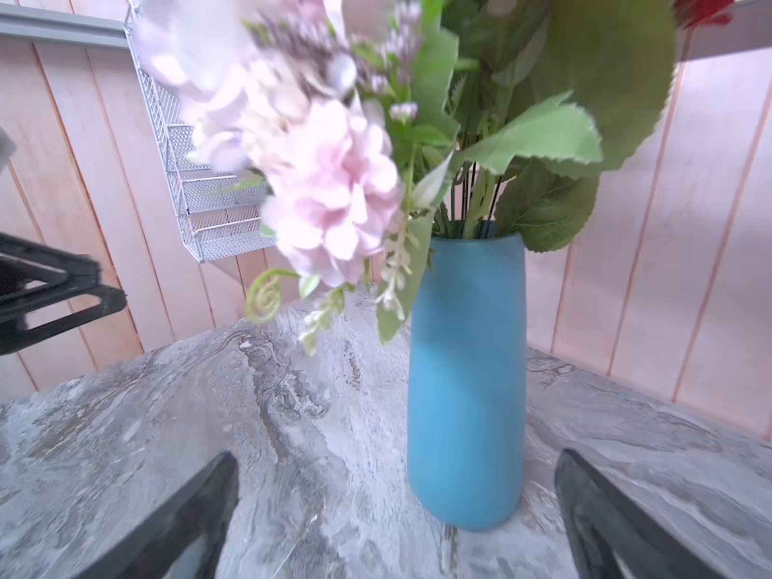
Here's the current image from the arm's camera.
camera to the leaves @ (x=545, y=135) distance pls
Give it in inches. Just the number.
4.5
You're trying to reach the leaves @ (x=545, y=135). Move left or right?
right
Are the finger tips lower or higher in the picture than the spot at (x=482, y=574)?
higher
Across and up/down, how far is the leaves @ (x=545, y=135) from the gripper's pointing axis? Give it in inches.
right by 2.2 and up by 3.2
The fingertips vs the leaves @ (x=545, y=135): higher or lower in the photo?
lower
